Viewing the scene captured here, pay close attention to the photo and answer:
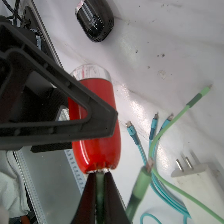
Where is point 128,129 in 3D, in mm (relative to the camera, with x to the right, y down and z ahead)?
(27, 28, 231)

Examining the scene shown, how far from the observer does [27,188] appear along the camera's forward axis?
61.8 cm

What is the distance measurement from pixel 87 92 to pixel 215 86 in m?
0.165

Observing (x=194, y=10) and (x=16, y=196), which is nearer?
(x=194, y=10)

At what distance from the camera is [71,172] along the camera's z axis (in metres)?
0.367

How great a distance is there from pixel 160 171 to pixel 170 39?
0.185m

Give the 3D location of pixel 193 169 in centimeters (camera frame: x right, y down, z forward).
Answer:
(10.5, 7.0, 18.3)

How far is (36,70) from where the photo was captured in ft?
0.215

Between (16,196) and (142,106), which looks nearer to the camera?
(142,106)

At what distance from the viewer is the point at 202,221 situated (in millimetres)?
176

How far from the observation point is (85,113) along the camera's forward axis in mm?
76

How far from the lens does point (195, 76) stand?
17.2cm

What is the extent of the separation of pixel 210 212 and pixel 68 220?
42.6 cm

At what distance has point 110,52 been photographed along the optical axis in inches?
8.93

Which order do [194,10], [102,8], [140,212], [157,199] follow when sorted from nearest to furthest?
[194,10]
[102,8]
[157,199]
[140,212]

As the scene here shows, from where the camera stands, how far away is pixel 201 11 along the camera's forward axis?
0.156 metres

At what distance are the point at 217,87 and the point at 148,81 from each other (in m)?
0.080

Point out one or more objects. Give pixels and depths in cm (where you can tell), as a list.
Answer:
- black shaver (94, 23): 20.0 cm
- red electric shaver (95, 141): 7.4 cm
- green cable connector (100, 190)
